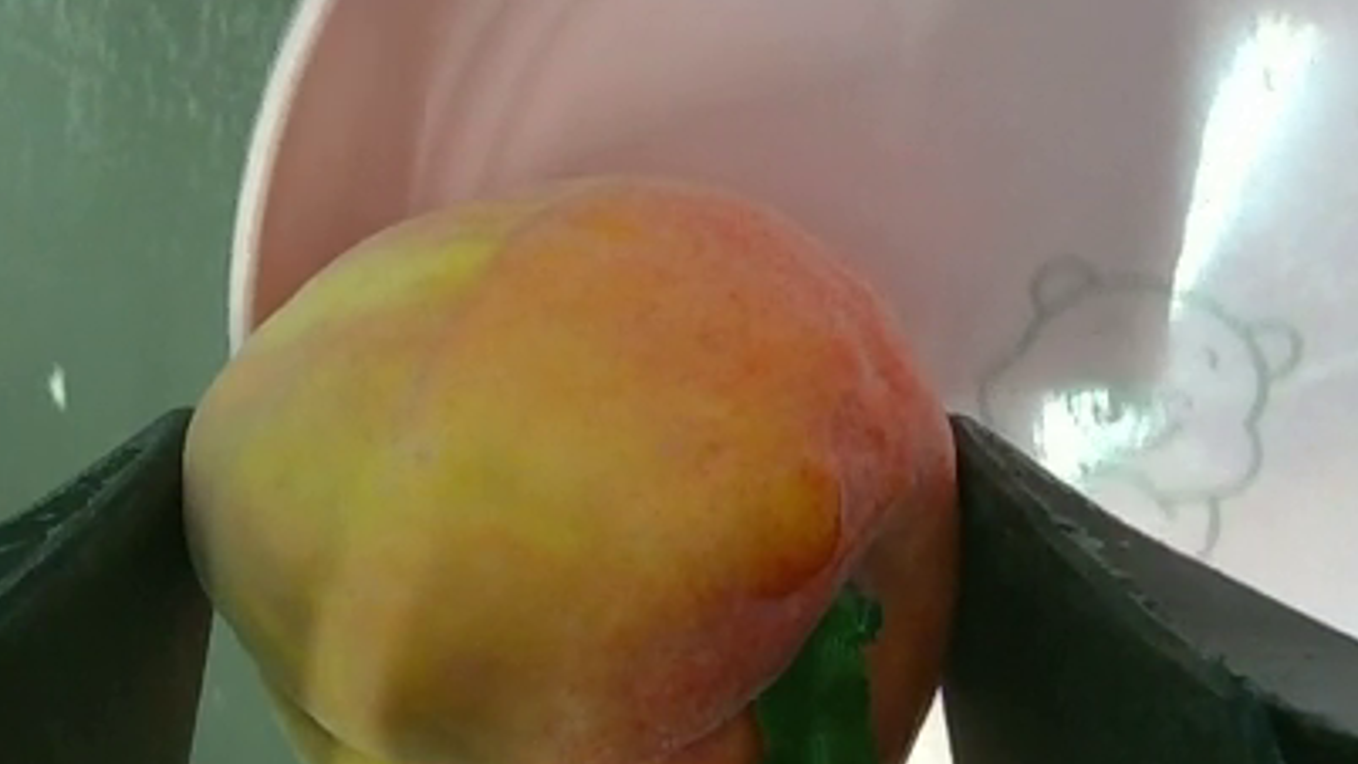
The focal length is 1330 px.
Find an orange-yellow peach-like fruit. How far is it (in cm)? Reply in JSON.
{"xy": [565, 542], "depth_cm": 9.9}
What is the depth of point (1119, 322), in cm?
14.9
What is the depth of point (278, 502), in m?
0.11
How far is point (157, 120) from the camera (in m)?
0.17
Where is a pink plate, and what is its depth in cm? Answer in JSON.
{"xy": [1157, 120], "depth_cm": 13.8}
